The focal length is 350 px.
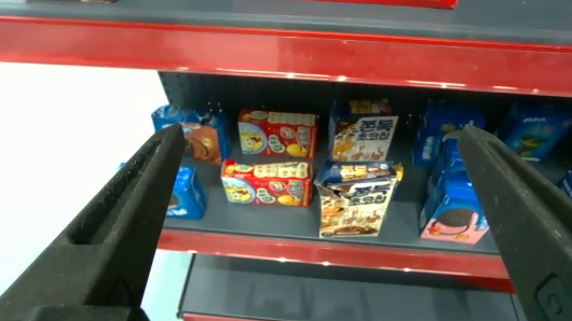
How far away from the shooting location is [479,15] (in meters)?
0.285

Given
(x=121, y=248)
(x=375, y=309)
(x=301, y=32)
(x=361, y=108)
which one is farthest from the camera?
(x=375, y=309)

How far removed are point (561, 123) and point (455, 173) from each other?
241 millimetres

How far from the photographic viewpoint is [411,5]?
28.9cm

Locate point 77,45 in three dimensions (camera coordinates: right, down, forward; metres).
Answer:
(-0.154, -0.085, 0.257)

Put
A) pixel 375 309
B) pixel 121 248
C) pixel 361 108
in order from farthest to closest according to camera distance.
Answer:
pixel 375 309 → pixel 361 108 → pixel 121 248

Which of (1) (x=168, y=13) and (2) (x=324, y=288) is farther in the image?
(2) (x=324, y=288)

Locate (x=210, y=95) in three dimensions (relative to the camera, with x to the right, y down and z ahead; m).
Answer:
(-0.150, -0.131, 0.701)

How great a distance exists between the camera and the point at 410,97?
651 millimetres

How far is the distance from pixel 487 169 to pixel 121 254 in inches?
4.16

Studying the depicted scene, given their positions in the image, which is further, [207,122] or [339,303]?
[339,303]

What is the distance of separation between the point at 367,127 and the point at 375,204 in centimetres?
13.3

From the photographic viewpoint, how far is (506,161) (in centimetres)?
10.4

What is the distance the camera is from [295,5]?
0.919 feet

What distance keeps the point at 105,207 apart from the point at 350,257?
53.4 cm

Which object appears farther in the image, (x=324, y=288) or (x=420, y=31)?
(x=324, y=288)

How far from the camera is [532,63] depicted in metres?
0.264

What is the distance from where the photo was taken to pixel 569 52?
259 millimetres

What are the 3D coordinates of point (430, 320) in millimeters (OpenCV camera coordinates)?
(348, 387, 836)

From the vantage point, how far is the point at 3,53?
0.264 meters

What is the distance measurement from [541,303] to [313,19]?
23.5cm

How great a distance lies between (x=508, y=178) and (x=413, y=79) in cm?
19.4

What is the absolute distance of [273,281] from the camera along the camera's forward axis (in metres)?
0.883
